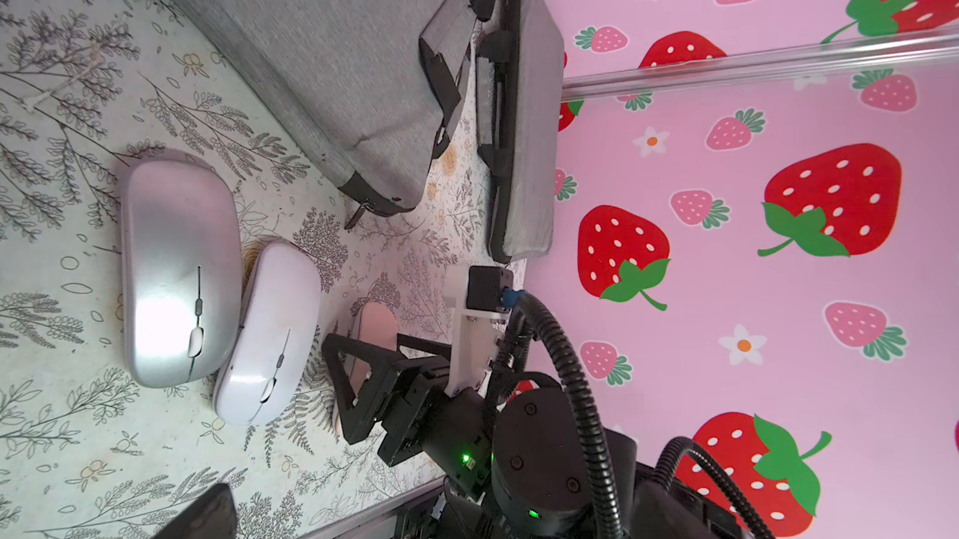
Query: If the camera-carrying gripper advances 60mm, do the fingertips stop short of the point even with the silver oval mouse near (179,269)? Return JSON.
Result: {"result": true}
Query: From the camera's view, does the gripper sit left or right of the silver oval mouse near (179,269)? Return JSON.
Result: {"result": "right"}
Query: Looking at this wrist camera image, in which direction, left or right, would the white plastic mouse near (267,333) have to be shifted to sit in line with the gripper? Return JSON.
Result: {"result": "right"}
